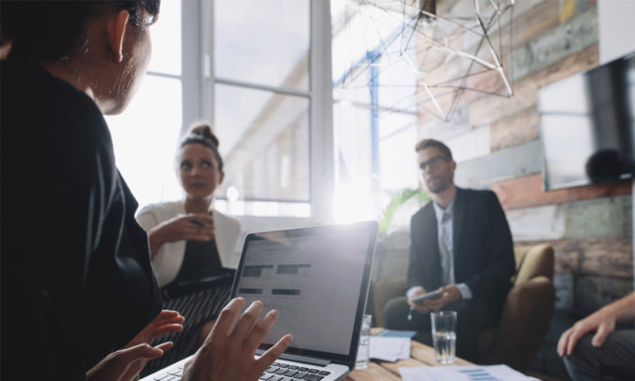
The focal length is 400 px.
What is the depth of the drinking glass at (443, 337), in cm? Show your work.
Edges: (443, 311), (443, 364)
Real span: about 16.7 cm
Apparent span = 364 - 311 = 53 px
Depth = focal length * real span / apparent span = 400 * 16.7 / 53 = 126.0 cm
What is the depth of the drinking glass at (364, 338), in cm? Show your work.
Edges: (369, 314), (361, 369)
Real span: about 16.2 cm
Apparent span = sqrt((369 - 361)^2 + (369 - 314)^2) = 56 px
Depth = focal length * real span / apparent span = 400 * 16.2 / 56 = 115.7 cm
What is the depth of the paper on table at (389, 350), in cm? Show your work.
Edges: (369, 348), (410, 350)
Real span: about 14.0 cm
Apparent span = sqrt((410 - 369)^2 + (350 - 348)^2) = 41 px
Depth = focal length * real span / apparent span = 400 * 14.0 / 41 = 136.6 cm
